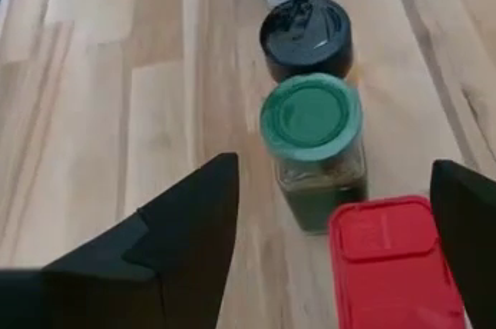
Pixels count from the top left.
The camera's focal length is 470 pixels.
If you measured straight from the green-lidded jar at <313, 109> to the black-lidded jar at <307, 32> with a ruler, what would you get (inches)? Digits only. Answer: 1.6
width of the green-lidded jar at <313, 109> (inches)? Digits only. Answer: 1.5
